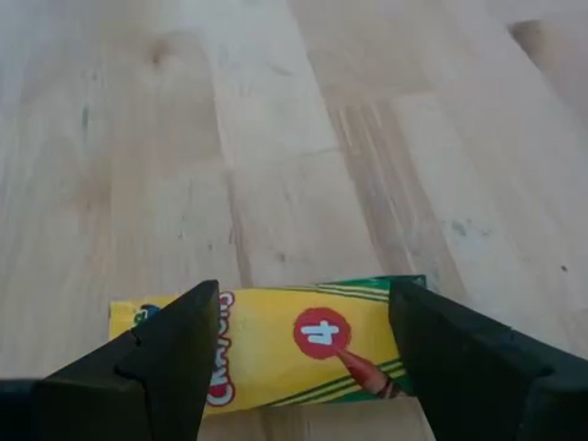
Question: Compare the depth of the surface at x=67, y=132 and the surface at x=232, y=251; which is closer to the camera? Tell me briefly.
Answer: Looks like the surface at x=232, y=251.

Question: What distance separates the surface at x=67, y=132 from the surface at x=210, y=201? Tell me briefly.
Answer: Somewhere around 7.9 cm.

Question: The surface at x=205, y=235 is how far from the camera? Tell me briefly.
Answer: Approximately 14.3 cm.

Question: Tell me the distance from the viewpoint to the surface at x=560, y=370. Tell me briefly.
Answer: About 6.1 cm.

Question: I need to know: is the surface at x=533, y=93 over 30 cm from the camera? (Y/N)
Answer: N.

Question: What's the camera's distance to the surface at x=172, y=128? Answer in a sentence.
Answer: The surface at x=172, y=128 sits about 17.0 cm away.

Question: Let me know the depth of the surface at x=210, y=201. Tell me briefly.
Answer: Roughly 15.0 cm.

